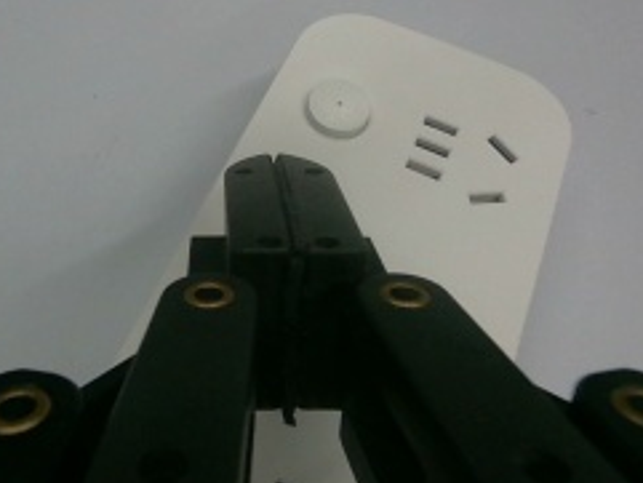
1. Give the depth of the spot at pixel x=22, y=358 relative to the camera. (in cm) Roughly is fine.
About 13 cm.
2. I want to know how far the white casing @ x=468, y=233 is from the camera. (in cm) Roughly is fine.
About 13 cm.
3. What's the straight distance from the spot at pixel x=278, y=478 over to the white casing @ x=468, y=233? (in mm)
About 65 mm.
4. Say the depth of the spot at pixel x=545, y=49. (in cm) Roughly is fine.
About 20 cm.
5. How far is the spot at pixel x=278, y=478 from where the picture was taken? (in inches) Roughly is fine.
About 4 in.
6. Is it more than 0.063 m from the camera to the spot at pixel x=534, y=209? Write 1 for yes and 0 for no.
1
